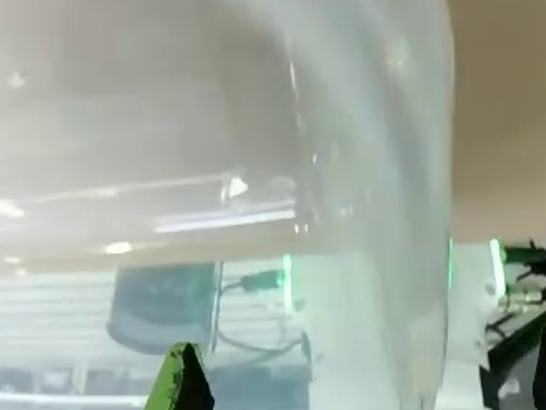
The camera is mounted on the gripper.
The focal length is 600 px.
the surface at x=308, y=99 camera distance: 17.2 cm.
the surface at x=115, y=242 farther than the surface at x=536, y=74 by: 7.7 cm.
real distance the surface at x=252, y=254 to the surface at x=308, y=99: 8.8 cm.
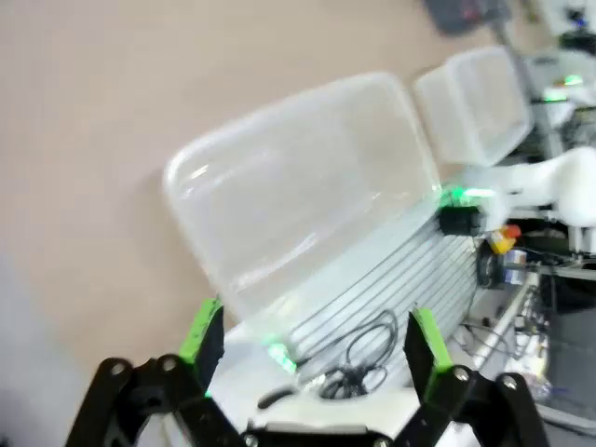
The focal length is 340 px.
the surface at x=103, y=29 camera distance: 31.5 cm.
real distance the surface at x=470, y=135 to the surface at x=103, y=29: 58.8 cm.
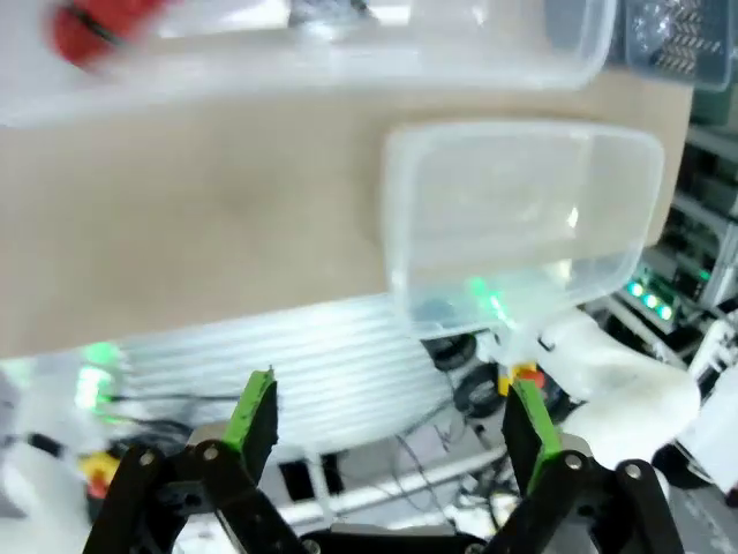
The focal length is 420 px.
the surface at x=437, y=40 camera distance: 35.3 cm.
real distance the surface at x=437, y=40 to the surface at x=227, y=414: 66.3 cm.
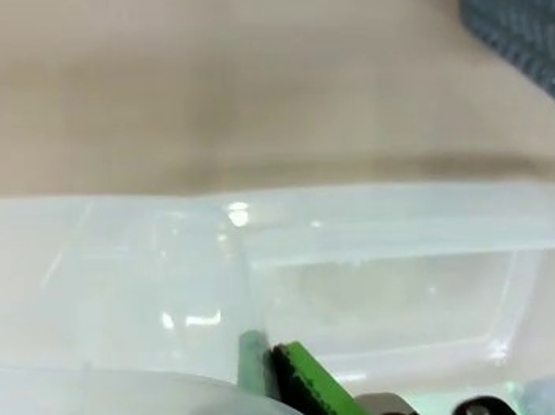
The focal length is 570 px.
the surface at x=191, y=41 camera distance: 28.8 cm.
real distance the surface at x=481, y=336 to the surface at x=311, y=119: 22.9 cm.
